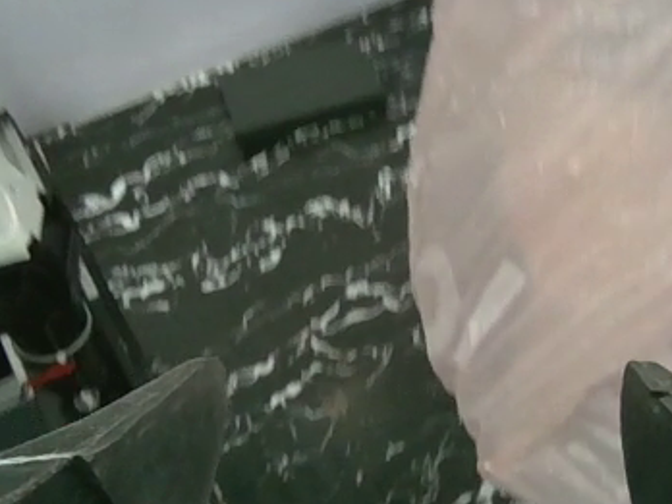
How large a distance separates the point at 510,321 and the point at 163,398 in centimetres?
15.0

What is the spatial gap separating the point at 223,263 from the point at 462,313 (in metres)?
0.546

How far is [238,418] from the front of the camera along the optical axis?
0.697 m

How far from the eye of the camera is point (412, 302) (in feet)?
2.445

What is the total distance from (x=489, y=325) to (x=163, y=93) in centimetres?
75.7

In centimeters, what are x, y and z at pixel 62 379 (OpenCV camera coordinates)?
(-22.3, 10.7, 73.1)

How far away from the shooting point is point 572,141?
24.2cm

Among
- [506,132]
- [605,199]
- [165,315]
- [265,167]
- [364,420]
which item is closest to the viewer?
[605,199]

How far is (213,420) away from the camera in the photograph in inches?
5.82

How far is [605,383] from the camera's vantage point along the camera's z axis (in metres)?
0.237

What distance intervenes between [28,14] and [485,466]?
77.5 centimetres

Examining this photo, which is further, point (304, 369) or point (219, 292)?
point (219, 292)

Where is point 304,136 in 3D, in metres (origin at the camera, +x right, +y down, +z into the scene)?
(-0.030, -0.119, 0.887)

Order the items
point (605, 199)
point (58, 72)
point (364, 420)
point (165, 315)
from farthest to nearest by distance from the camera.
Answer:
1. point (58, 72)
2. point (165, 315)
3. point (364, 420)
4. point (605, 199)

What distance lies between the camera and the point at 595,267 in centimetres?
23.3

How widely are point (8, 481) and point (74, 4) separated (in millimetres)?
881

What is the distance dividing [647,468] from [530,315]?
12.7 cm

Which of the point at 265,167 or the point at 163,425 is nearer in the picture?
the point at 163,425

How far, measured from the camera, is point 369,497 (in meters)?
0.640

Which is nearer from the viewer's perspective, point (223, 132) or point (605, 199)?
point (605, 199)

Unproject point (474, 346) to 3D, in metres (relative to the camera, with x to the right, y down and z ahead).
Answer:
(0.044, 0.030, 0.264)

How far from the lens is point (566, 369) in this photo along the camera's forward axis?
0.238 metres

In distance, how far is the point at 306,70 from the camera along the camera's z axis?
91.1cm
